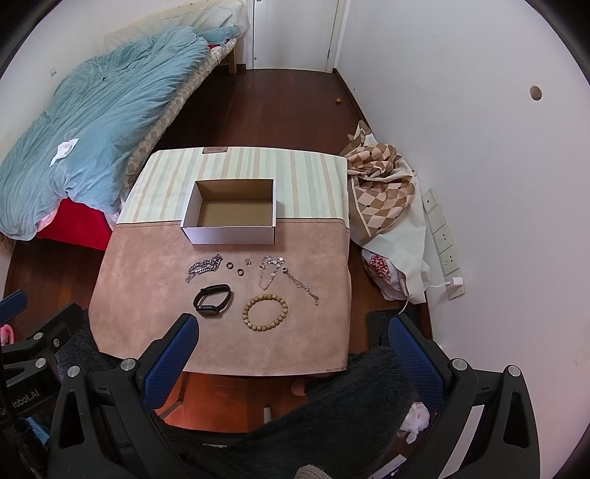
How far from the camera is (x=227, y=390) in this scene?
0.691 meters

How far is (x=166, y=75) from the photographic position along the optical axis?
0.643 m

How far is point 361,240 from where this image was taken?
88.4cm

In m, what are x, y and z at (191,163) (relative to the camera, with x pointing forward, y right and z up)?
(0.559, -0.284, 0.244)

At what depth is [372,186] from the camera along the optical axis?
3.074ft

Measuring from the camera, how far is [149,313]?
0.381 metres

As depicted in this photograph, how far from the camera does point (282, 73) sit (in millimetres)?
1814

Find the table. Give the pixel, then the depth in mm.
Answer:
(148,287), 403 mm

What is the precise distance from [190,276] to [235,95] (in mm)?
1760

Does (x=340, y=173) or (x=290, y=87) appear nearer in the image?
(x=340, y=173)

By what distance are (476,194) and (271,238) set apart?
0.660 metres

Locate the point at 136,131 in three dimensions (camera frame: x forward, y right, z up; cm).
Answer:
(52.0, -49.9, 37.9)

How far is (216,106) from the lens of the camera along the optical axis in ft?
4.720

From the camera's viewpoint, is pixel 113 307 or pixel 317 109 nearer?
pixel 113 307

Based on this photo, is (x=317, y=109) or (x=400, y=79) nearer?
(x=400, y=79)

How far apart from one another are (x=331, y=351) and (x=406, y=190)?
701 millimetres

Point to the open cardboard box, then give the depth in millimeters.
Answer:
[231,217], 488 millimeters

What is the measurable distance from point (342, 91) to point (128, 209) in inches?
81.02

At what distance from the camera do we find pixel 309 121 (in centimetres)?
141.2
